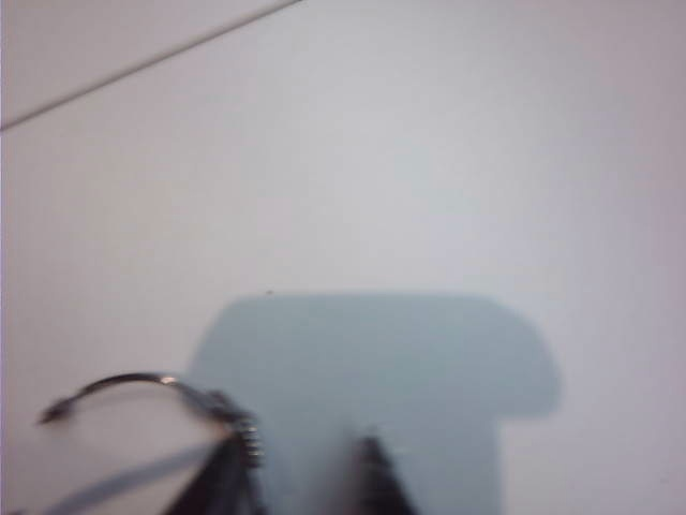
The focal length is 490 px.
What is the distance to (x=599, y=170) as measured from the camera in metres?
0.12

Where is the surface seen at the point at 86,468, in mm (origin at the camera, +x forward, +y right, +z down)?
(100, -54, 43)

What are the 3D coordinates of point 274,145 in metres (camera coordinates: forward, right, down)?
(0.122, -0.019, -0.028)

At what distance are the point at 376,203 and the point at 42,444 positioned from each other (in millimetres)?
89

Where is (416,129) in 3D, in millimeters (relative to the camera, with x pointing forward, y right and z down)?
(122, 17, -32)

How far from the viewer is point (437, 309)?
0.11m

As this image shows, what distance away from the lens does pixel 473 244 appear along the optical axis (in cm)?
11.2

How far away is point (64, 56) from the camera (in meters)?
0.13

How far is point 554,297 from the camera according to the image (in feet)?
0.35

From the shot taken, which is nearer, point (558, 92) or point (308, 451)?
point (308, 451)

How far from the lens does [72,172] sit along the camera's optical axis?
12.2cm

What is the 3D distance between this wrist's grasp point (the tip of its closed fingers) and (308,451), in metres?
0.004

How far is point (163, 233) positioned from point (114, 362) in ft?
0.10

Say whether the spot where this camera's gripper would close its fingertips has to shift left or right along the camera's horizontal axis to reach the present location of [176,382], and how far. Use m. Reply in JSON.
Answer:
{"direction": "left", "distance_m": 0.028}

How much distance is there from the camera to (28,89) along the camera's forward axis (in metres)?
0.13

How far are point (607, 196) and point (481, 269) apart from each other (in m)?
0.04

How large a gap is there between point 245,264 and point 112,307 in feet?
0.10

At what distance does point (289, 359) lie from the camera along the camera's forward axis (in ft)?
0.34

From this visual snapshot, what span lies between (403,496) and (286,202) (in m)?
0.07

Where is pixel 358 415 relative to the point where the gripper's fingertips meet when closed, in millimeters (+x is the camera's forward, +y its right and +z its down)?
(5, 11, -4)

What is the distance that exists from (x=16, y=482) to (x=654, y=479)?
5.04 inches

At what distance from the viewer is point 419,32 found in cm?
13.2
